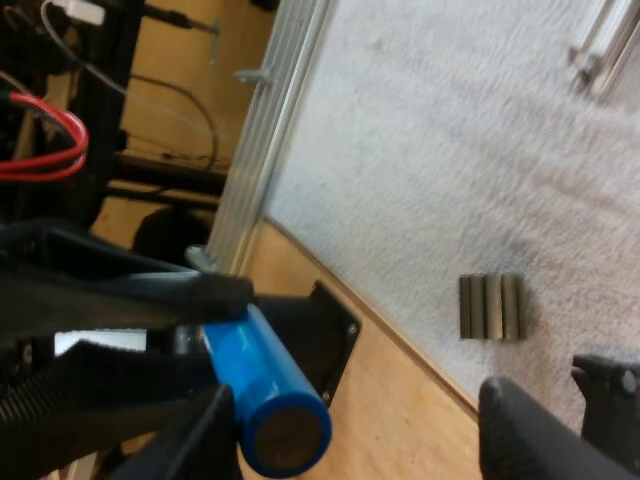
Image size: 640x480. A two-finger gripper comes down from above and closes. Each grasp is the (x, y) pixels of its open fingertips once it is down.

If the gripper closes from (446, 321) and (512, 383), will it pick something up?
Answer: No

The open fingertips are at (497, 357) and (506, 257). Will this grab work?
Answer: Yes

